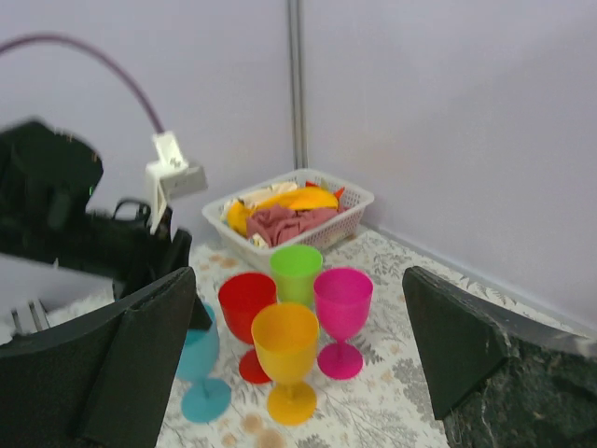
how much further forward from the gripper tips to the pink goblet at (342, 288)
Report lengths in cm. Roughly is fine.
21 centimeters

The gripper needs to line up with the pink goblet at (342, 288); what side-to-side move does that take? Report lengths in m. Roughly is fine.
Right 0.06 meters

